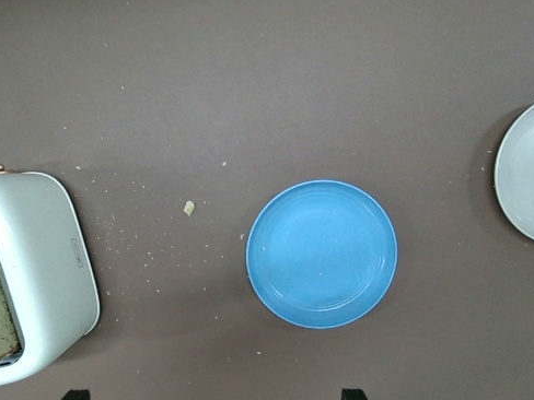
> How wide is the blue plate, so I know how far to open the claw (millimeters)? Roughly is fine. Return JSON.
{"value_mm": 198}
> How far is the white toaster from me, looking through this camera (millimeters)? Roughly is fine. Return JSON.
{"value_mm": 437}
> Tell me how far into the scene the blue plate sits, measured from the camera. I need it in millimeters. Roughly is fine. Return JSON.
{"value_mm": 571}
